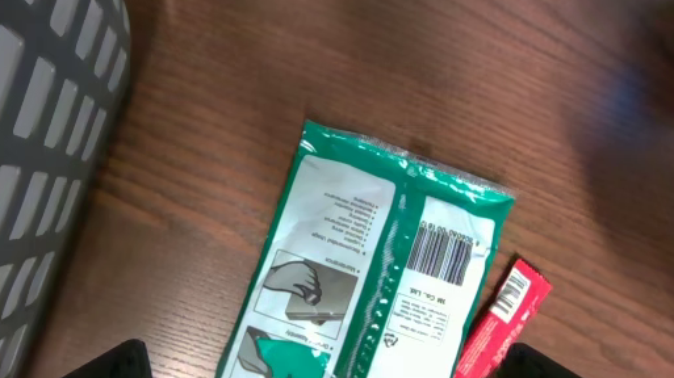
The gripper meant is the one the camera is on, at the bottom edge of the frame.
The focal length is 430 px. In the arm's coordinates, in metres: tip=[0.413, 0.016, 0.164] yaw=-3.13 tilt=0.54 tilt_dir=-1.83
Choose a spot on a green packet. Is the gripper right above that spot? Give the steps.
Green packet: pixel (335, 369)
Where the gripper would land: (279, 287)
Offset right in the picture ≈ 0.032 m
Offset up in the picture ≈ -0.047 m
Picture right, in the arm's axes = (cos(yaw), sin(yaw)) = (cos(-3.13), sin(-3.13)) = (-1.000, -0.012)
Picture up, in the arm's axes = (-sin(yaw), cos(yaw)) = (0.012, -1.000)
Move = offset right · picture right + offset up · picture up = 0.032 · (-1.000, -0.012) + (-0.047) · (0.012, -1.000) = (-0.033, 0.047) m
New position = tip + move = (0.413, 0.016) + (-0.033, 0.047) = (0.380, 0.063) m
Distance to move = √((-0.033)² + 0.047²) = 0.057 m
Lined up (within 0.02 m)? 0.057 ≥ 0.02, so no
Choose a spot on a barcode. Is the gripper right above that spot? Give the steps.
Barcode: pixel (440, 255)
Where the gripper would land: (279, 287)
Offset right in the picture ≈ 0.097 m
Offset up in the picture ≈ 0.020 m
Picture right, in the arm's axes = (cos(yaw), sin(yaw)) = (cos(-3.13), sin(-3.13)) = (-1.000, -0.012)
Picture up, in the arm's axes = (-sin(yaw), cos(yaw)) = (0.012, -1.000)
Move = offset right · picture right + offset up · picture up = 0.097 · (-1.000, -0.012) + 0.020 · (0.012, -1.000) = (-0.097, -0.021) m
New position = tip + move = (0.413, 0.016) + (-0.097, -0.021) = (0.316, -0.005) m
Distance to move = √((-0.097)² + (-0.021)²) = 0.099 m
Lined up (within 0.02 m)? 0.099 ≥ 0.02, so no
